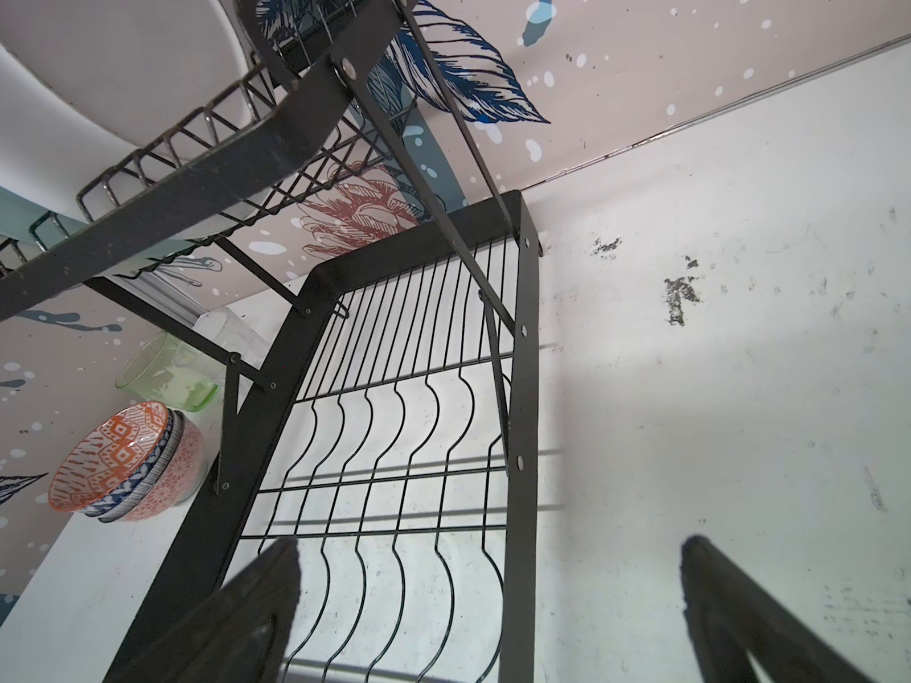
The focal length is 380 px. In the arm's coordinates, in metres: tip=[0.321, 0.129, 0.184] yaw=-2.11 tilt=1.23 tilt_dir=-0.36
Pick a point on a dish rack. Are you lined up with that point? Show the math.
Dish rack: at (422, 300)
Where the gripper would land if lowered vertically: (624, 631)
Error right in the image ≈ -0.153 m
Error up in the image ≈ 0.292 m
Image right, in the arm's axes = (cos(yaw), sin(yaw)) = (cos(-2.11), sin(-2.11)) = (-0.513, -0.858)
Image up, in the arm's axes = (-sin(yaw), cos(yaw)) = (0.858, -0.513)
Move = error right · image right + error up · image up = -0.153 · (-0.513, -0.858) + 0.292 · (0.858, -0.513) = (0.329, -0.019) m
New position = tip + move = (0.321, 0.129) + (0.329, -0.019) = (0.650, 0.110) m
Length of the move = √(0.329² + (-0.019)²) = 0.330 m
Lined up (within 0.02 m)? 0.330 ≥ 0.02, so no
